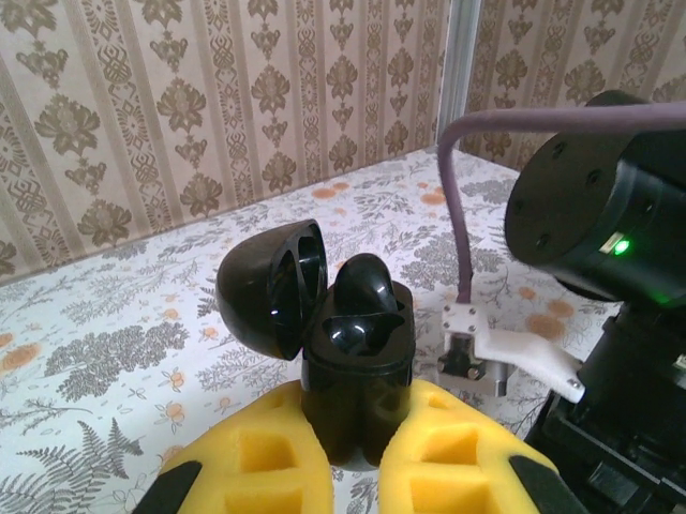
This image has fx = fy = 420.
From this vantage point, how far off is the black charging case located at (354, 364)? Round it. Reply in plain English. Answer: Roughly 3 inches.
From this vantage point, how far off is the lid located at (268, 289)? Round it. Reply in plain English. Answer: Roughly 3 inches.
From this vantage point, how far off is point (209, 345)? Round it. Reply in plain English. Answer: Roughly 17 inches.
From this vantage point, how far off is point (299, 292)? Round it. Reply in plain English. Answer: Roughly 3 inches.
From this vantage point, how far off is point (566, 323)? Round it. Reply in plain English. Answer: Roughly 18 inches.
